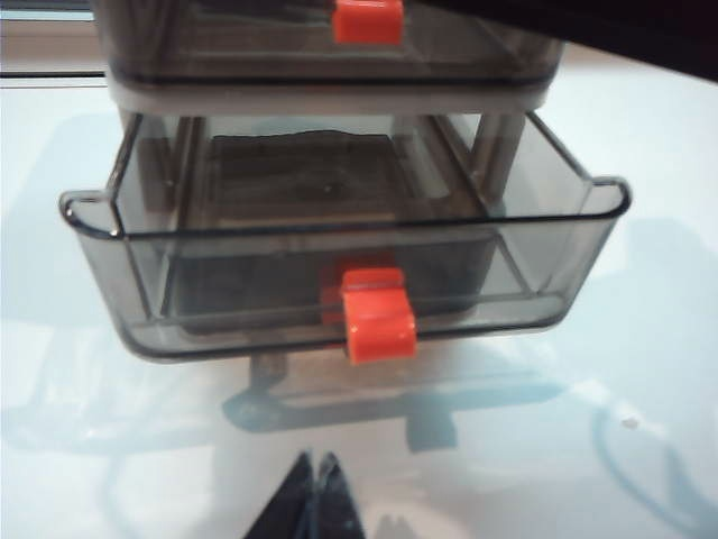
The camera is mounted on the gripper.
In the real world, how wide is the red-orange handle? (Unit: inches)
0.7in
Which one is more in the foreground, the drawer or the white table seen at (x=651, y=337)?
The drawer
distance from camera to the red-orange handle? (Unit: inches)
4.7in
